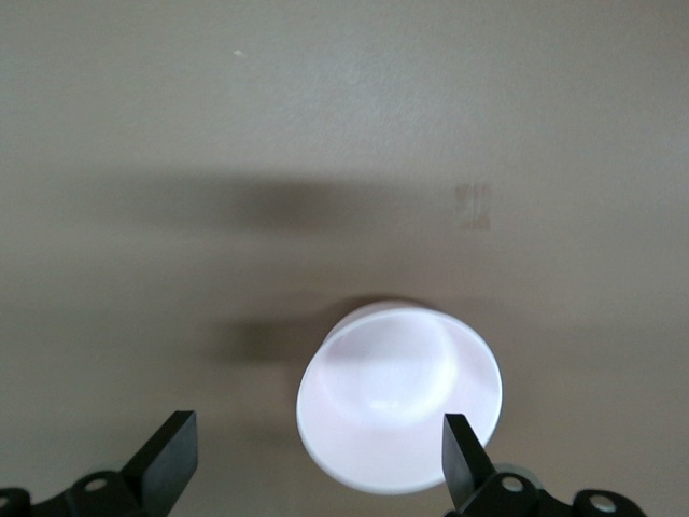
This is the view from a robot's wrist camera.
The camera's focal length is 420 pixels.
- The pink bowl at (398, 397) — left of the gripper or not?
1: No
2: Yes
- 1
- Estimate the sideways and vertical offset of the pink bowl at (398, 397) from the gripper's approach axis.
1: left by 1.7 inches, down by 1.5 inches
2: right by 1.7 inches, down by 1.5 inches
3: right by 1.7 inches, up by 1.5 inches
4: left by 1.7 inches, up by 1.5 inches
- 2
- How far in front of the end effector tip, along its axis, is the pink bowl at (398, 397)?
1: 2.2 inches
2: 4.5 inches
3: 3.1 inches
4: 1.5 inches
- 2
